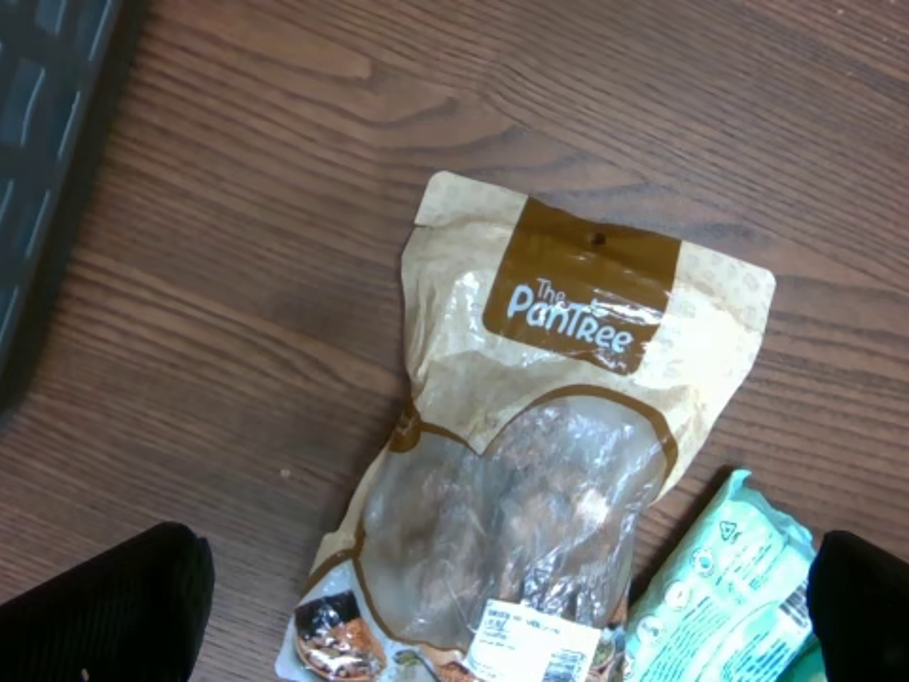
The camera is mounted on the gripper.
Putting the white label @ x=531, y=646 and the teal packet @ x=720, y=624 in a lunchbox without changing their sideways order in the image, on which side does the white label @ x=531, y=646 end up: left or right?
Left.
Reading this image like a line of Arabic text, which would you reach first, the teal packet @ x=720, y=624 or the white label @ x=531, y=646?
The teal packet.
